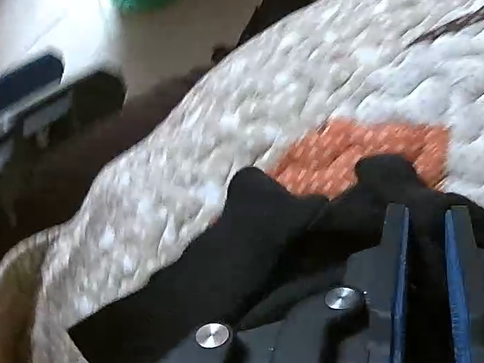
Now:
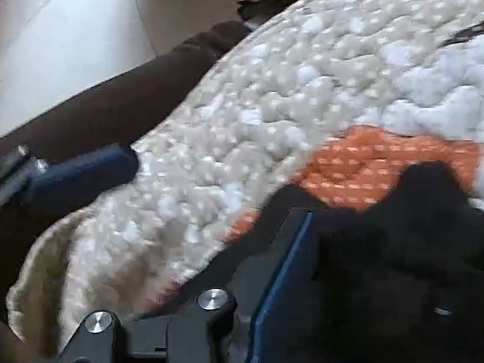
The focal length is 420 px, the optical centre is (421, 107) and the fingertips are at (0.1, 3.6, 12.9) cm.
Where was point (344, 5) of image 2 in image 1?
[318, 22]
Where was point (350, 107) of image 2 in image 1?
[326, 104]
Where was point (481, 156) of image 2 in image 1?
[451, 138]
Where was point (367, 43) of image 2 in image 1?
[341, 49]
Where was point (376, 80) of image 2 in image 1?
[349, 78]
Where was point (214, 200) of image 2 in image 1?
[192, 199]
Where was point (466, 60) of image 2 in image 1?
[432, 56]
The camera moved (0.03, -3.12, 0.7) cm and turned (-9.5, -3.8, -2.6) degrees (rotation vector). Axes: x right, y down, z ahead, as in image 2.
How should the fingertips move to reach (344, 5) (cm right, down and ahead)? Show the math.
Same point in image 1: (318, 22)
Lens distortion: small
Corrected for the turn = (318, 22) rotated by (9.5, 3.8, 2.6) degrees = (348, -56)
Shift in y = -56 - 5 = -61 px
Pixels from centre = -56 - 107 = -163 px
Depth = (focal length · move down - pixels from centre · move ahead) / shift = (420 · (-3.12) - (-163) · 0.7) / (-61) = (-1310.4 - (-114.1)) / (-61) = -1196.3 / (-61) = 19.6 cm
Right of the camera ≈ -3.7 cm
Down from the camera ≈ -5.0 cm
From the fingertips = (right, down, depth) - fingertips = (-3.7, -5.0, 19.6) - (0.1, 3.6, 12.9) = (-3.8, -8.6, 6.7) cm
If I closed now, would that point be between the fingertips? no
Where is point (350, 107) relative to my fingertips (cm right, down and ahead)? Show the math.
Same point in image 1: (326, 104)
Lens distortion: small
Corrected for the turn = (326, 104) rotated by (9.5, 3.8, 2.6) degrees = (356, 30)
Shift in y = 30 - 107 = -77 px
Pixels from centre = 30 - 107 = -77 px
Depth = (focal length · move down - pixels from centre · move ahead) / shift = (420 · (-3.12) - (-77) · 0.7) / (-77) = (-1310.4 - (-53.9)) / (-77) = -1256.5 / (-77) = 16.3 cm
Right of the camera = (x - centre x) · depth / focal length = (350 - 421) · 16.3 / 420 = -2.8 cm
Down from the camera = (y - centre y) · depth / focal length = (107 - 107) · 16.3 / 420 = 0.0 cm
From the fingertips = (right, down, depth) - fingertips = (-2.8, 0.0, 16.3) - (0.1, 3.6, 12.9) = (-2.9, -3.6, 3.4) cm
If I closed now, would that point be between the fingertips? no
